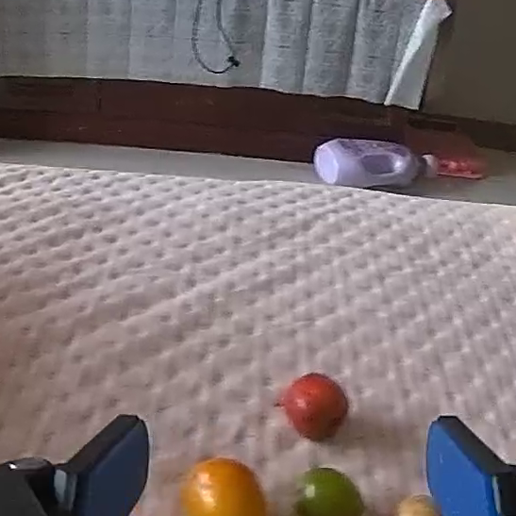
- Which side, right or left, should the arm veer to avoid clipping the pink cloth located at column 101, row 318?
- right
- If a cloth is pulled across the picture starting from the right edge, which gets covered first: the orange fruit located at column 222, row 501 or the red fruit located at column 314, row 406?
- the red fruit
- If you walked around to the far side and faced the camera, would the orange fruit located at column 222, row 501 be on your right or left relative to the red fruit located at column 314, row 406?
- right
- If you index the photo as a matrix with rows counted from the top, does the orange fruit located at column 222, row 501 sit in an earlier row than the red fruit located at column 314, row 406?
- no
